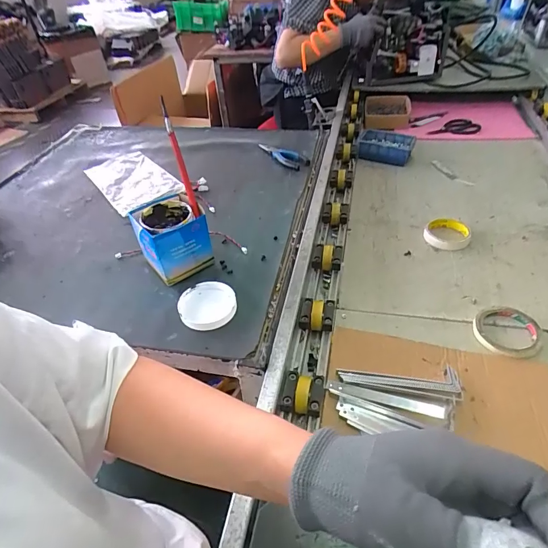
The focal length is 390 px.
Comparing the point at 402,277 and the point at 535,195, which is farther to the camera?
the point at 535,195

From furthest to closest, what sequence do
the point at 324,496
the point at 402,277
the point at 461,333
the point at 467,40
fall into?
the point at 467,40, the point at 402,277, the point at 461,333, the point at 324,496

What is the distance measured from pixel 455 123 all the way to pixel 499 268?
2.238 ft

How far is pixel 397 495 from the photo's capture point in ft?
0.61

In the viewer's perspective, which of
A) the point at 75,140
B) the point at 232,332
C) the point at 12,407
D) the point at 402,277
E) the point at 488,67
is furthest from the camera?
the point at 488,67

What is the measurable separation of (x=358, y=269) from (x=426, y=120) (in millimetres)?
773

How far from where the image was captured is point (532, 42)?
1578mm

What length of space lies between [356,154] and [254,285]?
0.58 m

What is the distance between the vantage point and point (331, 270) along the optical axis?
704mm

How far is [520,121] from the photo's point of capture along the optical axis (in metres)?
1.19

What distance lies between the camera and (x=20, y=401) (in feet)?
0.80

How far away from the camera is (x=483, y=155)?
107.1cm

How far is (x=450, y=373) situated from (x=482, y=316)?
145 mm

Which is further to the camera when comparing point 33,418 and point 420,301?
point 420,301

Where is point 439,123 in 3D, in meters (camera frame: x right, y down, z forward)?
(0.527, -0.478, 1.239)

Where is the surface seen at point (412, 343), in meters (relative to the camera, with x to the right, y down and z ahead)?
(0.216, 0.107, 0.605)

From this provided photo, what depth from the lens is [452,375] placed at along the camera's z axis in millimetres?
556

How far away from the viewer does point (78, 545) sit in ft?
0.74

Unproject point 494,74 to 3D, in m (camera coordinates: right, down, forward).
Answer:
(0.748, -0.676, 1.321)

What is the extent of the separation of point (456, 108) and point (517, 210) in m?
0.58

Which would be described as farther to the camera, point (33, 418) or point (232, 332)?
point (232, 332)

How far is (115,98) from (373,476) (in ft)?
7.18

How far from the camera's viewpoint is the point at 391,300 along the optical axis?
0.70 m
